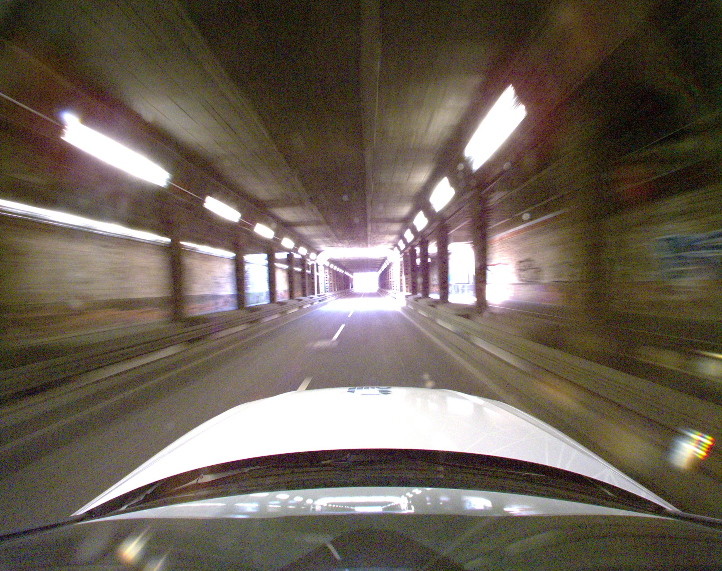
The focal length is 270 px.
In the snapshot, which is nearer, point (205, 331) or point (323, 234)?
point (205, 331)

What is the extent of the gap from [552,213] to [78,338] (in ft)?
55.2

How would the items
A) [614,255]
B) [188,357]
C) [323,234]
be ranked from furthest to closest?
[323,234] → [188,357] → [614,255]

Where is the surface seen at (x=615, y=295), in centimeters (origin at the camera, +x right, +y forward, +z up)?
(302, 327, -14)

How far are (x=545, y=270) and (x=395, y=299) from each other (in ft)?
42.7

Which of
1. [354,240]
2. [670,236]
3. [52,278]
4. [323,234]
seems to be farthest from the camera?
[354,240]

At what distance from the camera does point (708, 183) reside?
7.03 m

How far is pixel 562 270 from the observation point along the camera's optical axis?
12542mm

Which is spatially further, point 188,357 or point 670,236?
point 670,236

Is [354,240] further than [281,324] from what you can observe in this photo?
Yes

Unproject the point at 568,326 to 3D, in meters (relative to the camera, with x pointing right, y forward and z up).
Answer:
(5.53, 7.40, -1.14)

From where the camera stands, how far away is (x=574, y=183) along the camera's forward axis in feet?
11.1

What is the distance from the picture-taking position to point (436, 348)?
659 centimetres

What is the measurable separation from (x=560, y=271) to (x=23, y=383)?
16725 millimetres

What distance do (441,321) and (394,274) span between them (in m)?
23.1

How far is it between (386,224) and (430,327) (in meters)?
7.42

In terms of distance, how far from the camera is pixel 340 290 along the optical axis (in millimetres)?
44324

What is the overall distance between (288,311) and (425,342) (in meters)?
9.42

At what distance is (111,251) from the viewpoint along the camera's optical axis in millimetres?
11629

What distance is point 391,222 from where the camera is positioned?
1432 cm

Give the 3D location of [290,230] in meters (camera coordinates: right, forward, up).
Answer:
(-4.18, 14.95, 2.94)

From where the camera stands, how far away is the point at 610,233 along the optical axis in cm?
327

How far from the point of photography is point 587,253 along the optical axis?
10.7 ft
